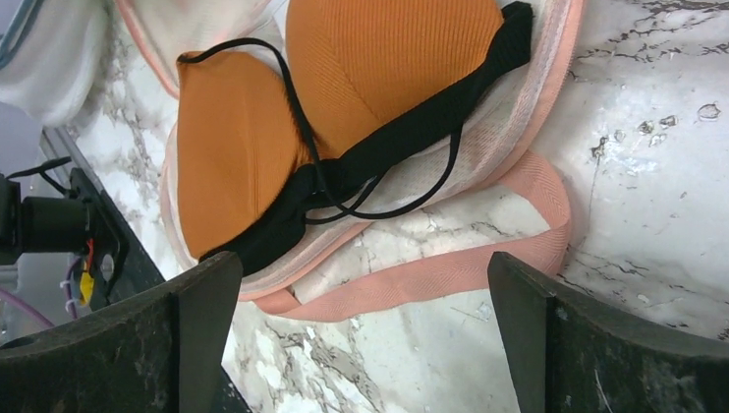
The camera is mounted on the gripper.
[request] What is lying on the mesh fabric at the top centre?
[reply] a bra-like garment
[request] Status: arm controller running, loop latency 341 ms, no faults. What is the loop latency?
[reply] 341 ms
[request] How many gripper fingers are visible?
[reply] Two
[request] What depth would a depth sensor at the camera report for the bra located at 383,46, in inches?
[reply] Along the camera's viewing axis, the bra located at 383,46 is 7.0 inches out.
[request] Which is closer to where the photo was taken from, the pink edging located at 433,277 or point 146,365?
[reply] Out of the pink edging located at 433,277 and point 146,365, closest to the camera is point 146,365.
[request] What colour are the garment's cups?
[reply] Orange
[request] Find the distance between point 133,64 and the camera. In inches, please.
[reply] The image puts point 133,64 at a depth of 18.6 inches.
